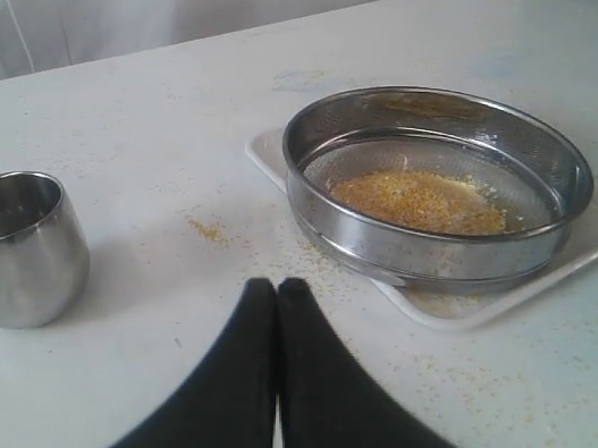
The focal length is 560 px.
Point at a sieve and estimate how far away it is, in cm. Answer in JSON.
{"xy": [528, 171], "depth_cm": 41.9}
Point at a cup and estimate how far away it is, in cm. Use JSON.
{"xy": [11, 237], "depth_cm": 29.5}
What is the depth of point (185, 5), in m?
0.76
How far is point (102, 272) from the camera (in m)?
0.38
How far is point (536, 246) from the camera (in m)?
0.31
